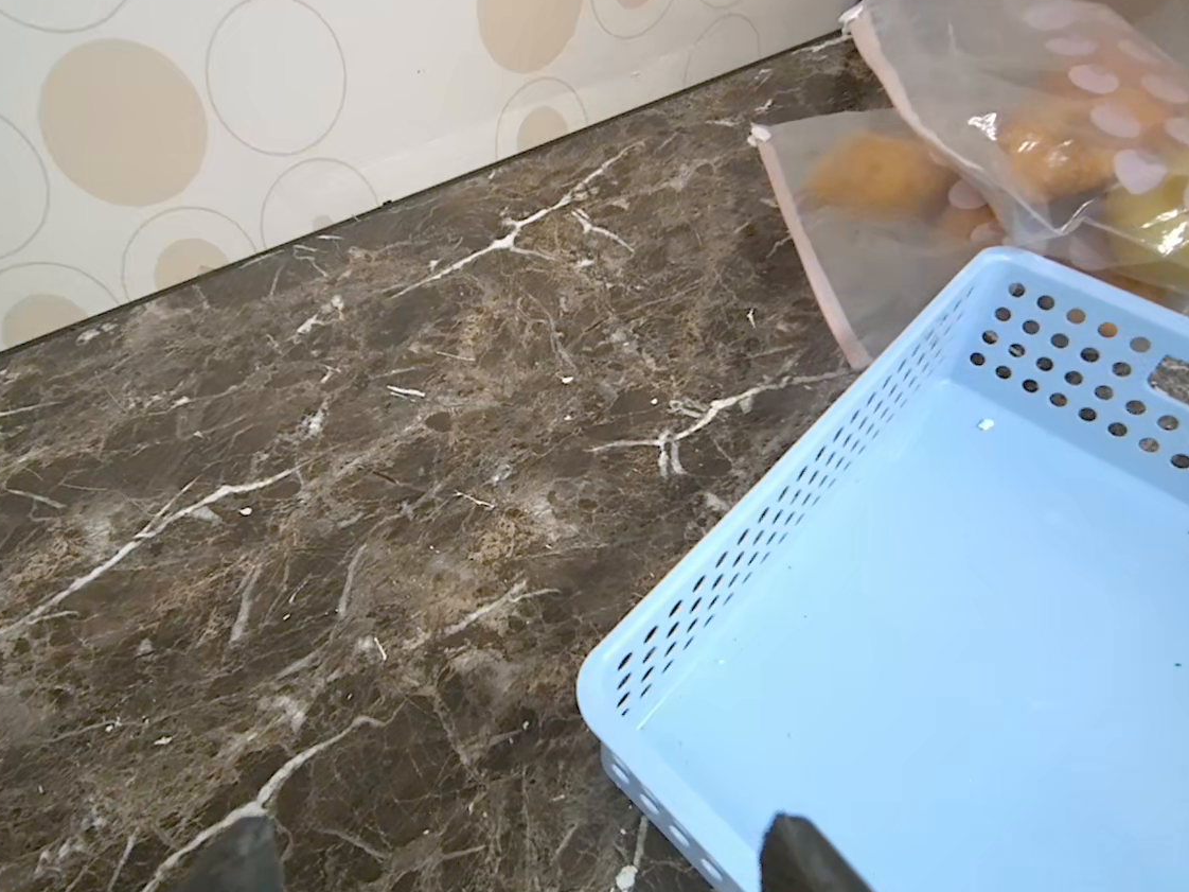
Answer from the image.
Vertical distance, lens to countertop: 12.6 inches
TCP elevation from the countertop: 8.5 inches
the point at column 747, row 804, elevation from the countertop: 0.0 inches
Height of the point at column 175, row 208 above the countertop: 1.3 inches
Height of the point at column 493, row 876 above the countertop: 0.0 inches
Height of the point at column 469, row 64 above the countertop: 2.5 inches
